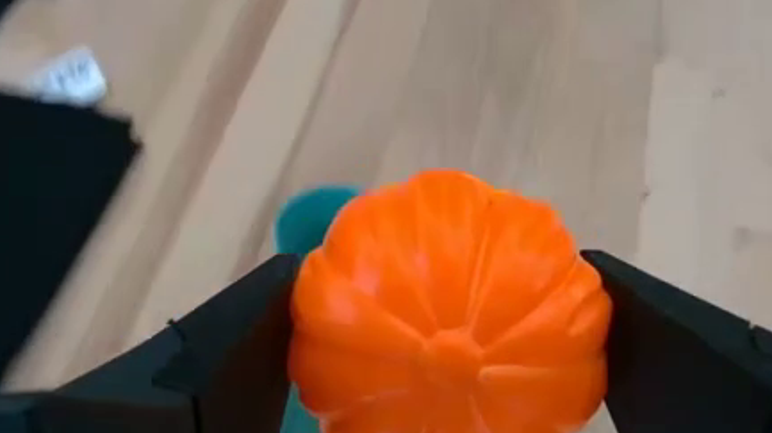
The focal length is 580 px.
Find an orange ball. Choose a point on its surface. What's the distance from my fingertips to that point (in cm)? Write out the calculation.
Where the fingertips would meet: pixel (438, 275), depth ≈ 10.9 cm
Orange ball: pixel (446, 326), depth ≈ 8.0 cm
Forward = object depth - fingertip depth = 8.0 - 10.9 = -2.9 cm
Right of the fingertips ≈ -0.2 cm
Down from the fingertips ≈ 0.2 cm
Straight-line distance = √(forward² + right² + down²) = √((-2.9)² + (-0.2)² + 0.2²) = 2.9 cm
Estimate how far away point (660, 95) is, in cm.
33.4
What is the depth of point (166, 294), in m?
0.29
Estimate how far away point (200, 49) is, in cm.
36.7
